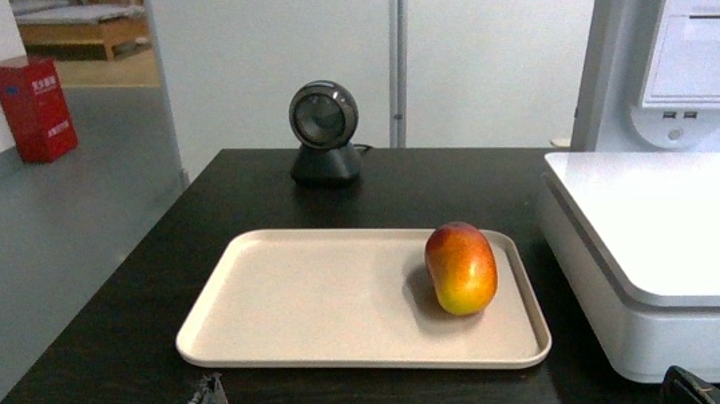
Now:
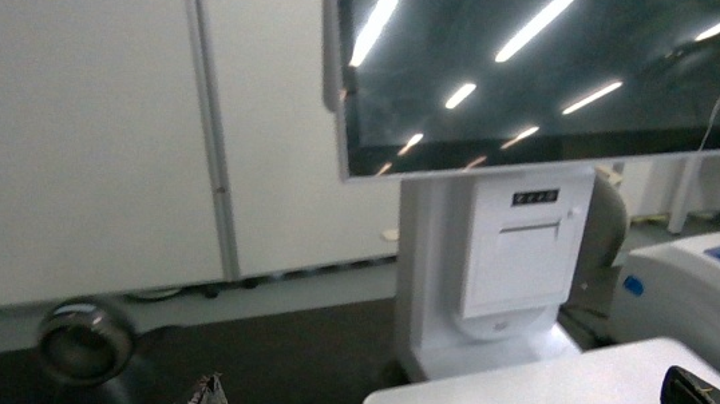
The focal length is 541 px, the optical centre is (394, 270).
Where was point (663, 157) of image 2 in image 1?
out of view
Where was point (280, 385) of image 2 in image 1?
[463, 181]
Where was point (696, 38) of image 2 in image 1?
out of view
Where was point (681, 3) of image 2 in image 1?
out of view
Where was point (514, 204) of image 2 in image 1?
out of view
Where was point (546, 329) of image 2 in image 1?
out of view
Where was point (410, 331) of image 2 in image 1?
[586, 134]
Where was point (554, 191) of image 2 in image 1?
out of view
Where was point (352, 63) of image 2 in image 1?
out of view
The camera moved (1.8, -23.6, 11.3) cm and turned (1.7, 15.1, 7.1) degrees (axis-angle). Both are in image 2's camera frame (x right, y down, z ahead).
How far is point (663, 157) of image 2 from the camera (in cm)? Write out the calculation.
In image 1: out of view, so can't triangulate
Estimated depth ≈ 48.2 cm
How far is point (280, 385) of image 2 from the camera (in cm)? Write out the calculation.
In image 1: (463, 181)
Lens distortion: small
With the camera's turn undone = (463, 181) rotated by (-1.7, -15.1, -7.1) degrees = (309, 198)
Parallax in y = 198 - 385 = -187 px
Pixels from centre = 198 - 270 = -72 px
Depth = (focal length · move down - pixels from centre · move ahead) / parallax = (541 · (-23.6) - (-72) · 11.3) / (-187) = (-12767.6 - (-813.6)) / (-187) = -11954 / (-187) = 63.9 cm
